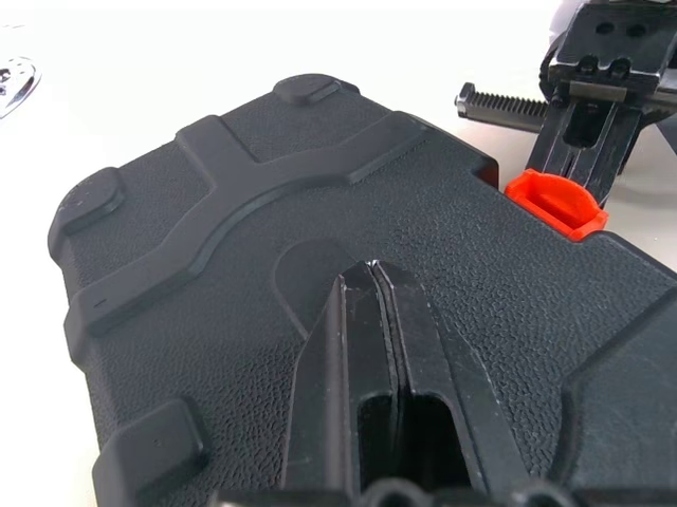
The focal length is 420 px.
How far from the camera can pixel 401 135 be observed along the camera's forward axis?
14.4 cm

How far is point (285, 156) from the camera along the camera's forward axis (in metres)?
0.149

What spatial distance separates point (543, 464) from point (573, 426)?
0.010 metres

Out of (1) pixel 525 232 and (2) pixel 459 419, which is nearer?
(2) pixel 459 419

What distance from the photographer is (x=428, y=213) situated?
12.3 centimetres

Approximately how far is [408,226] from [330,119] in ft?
0.212

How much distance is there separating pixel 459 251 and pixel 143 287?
9.1cm

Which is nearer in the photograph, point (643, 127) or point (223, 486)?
point (223, 486)

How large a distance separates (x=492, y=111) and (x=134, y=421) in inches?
7.00

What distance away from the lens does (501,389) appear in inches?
3.45

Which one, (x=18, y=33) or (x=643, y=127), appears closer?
(x=643, y=127)

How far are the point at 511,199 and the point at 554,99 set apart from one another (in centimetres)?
5.9

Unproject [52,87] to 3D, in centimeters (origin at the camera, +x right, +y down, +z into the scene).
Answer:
(-24.0, -14.0, 34.6)

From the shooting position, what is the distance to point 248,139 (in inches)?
6.47

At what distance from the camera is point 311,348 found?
0.069 meters

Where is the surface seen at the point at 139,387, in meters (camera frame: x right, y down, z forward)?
(-0.051, 0.034, 0.105)

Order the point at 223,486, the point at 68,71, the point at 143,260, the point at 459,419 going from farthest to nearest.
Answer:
1. the point at 68,71
2. the point at 143,260
3. the point at 223,486
4. the point at 459,419

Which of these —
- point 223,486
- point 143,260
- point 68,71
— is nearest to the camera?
point 223,486

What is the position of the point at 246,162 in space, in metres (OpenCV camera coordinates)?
(-0.033, -0.034, 0.152)

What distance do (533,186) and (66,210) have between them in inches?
6.50

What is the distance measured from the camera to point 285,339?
104 mm

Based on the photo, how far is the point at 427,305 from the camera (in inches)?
3.07

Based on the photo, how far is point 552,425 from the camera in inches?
3.20
